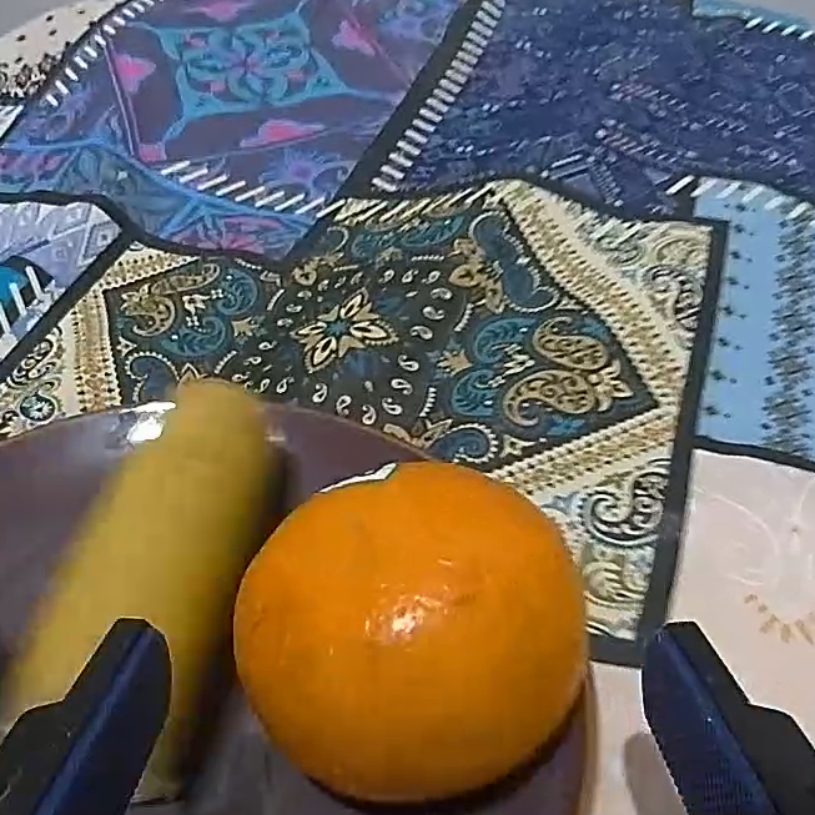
Compared to 2cm, is the small orange seen at <413, 609> wider? (Y/N) Y.
Please compare the small orange seen at <413, 609> and the patterned patchwork cloth seen at <712, 277> and say which is nearer to the camera. The small orange.
